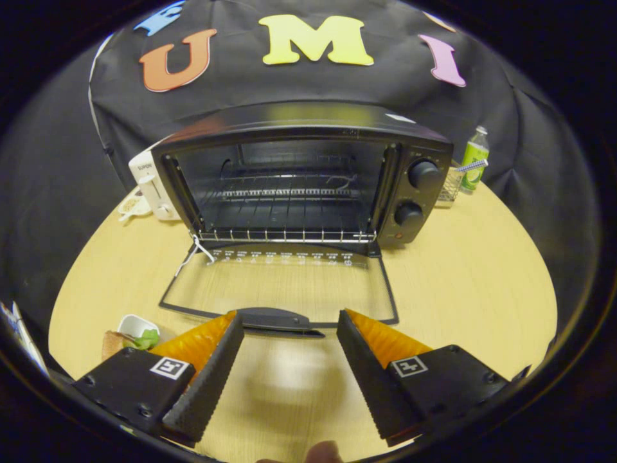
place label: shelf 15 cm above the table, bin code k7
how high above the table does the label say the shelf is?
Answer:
15 cm
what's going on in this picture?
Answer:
a two-fingered gripper is in front of a black countertop oven with its door open, on a light wooden table with colorful letters on the dark backdrop behind it.
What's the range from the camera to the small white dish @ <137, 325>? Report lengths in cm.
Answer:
17.2 cm
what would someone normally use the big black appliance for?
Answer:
toasting or baking food
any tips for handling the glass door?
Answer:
move it gently by the handle
